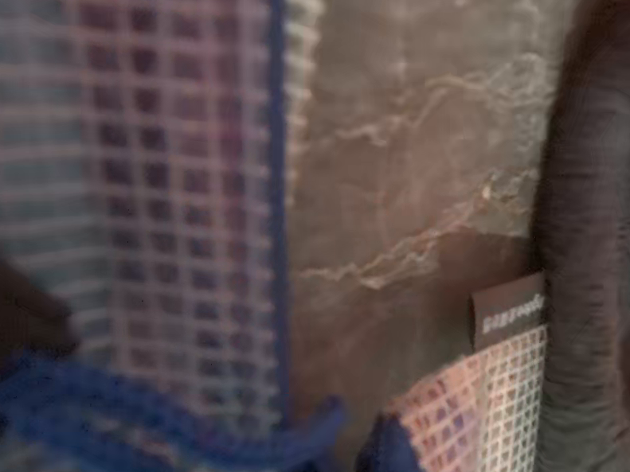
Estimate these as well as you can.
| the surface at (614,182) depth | 9.5 cm |
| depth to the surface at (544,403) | 10.0 cm |
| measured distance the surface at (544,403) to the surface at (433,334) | 3.2 cm |
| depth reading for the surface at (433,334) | 9.0 cm |
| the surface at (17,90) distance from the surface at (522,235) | 7.8 cm |
